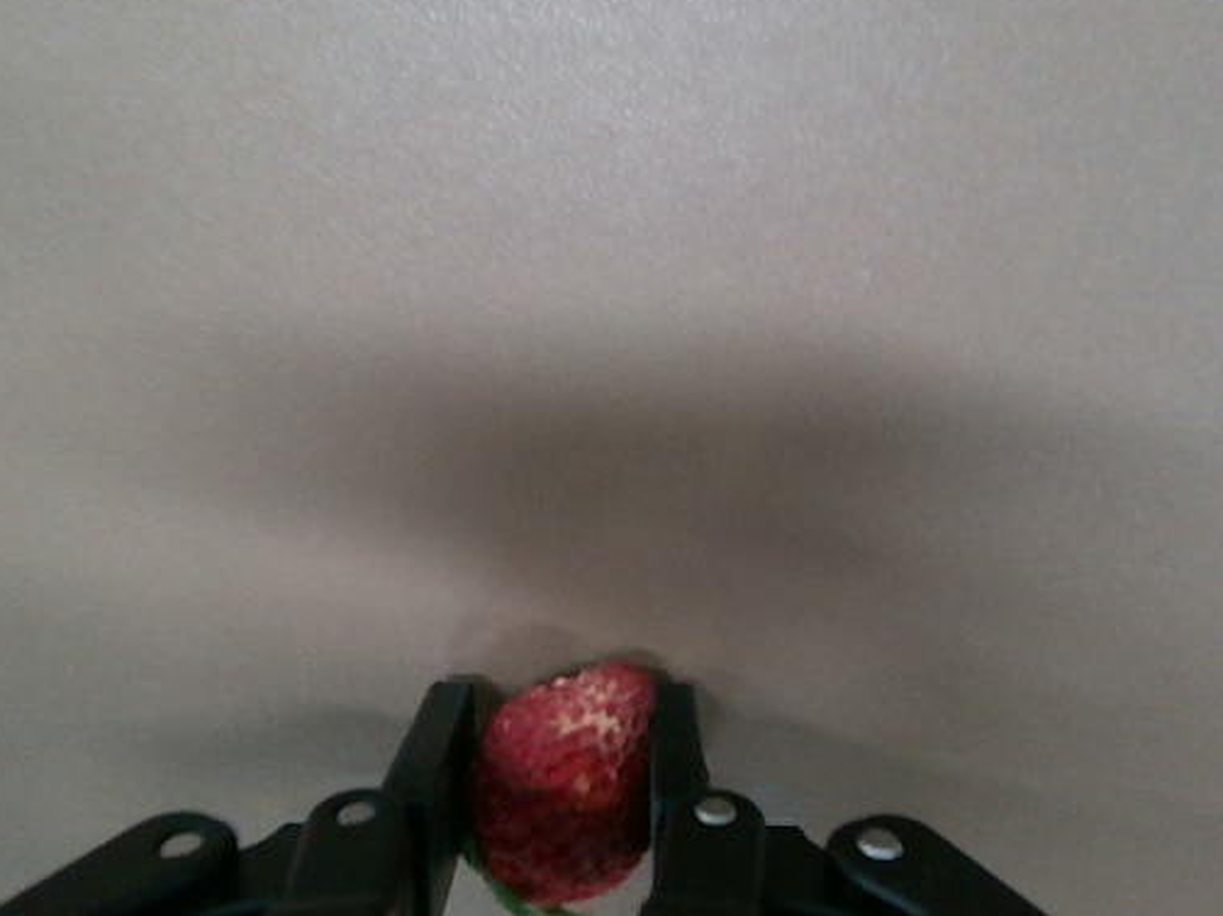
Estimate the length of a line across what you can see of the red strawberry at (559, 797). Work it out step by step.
Real size ≈ 3.4 cm
Endpoints: (554, 910), (566, 674)
Size in pixels = √((566 - 554)² + (910 - 674)²) = 236 px
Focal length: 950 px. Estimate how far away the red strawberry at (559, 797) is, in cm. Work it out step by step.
Depth = focal length × real size / size in pixels = 950 × 3.4 / 236 = 13.7 cm
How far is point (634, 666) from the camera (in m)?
0.153
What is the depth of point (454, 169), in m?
0.141
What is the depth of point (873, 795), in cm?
15.5
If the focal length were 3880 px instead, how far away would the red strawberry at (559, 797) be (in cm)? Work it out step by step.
Depth = focal length × real size / size in pixels = 3880 × 3.4 / 236 = 55.9 cm
